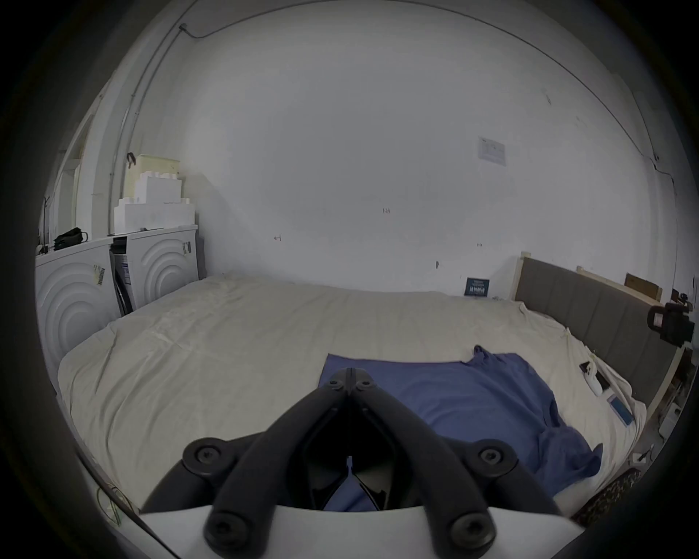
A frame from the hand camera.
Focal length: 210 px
The surface at (328, 180) is how far from the camera?
Answer: 109.6 centimeters
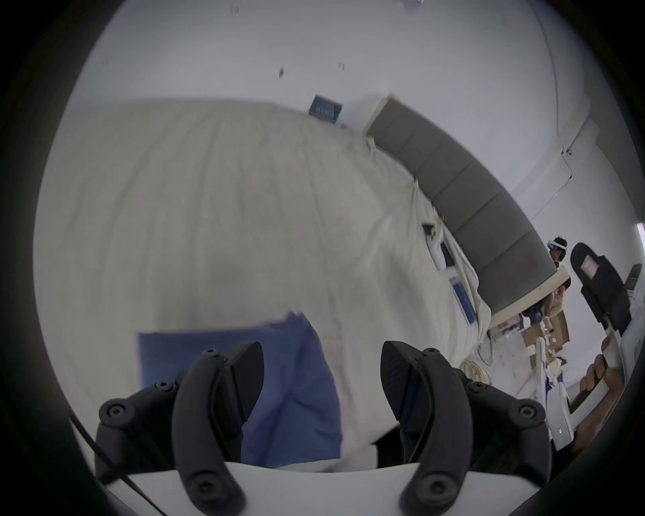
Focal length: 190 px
The surface at (162, 250) is how far from the camera?
Answer: 19.6 centimeters
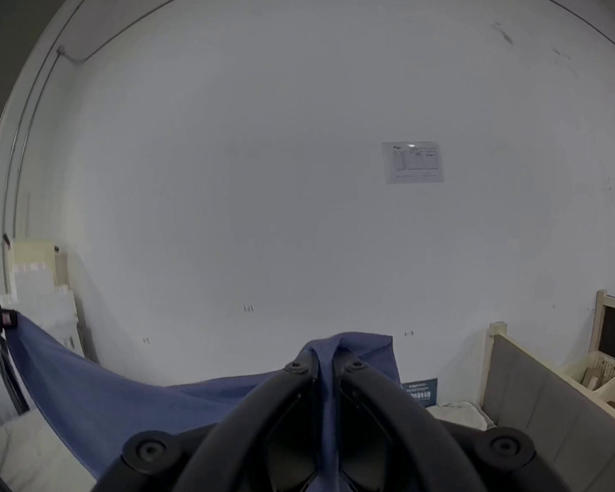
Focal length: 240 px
The surface at (151, 186) is how far from the camera?
Answer: 100.4 centimeters
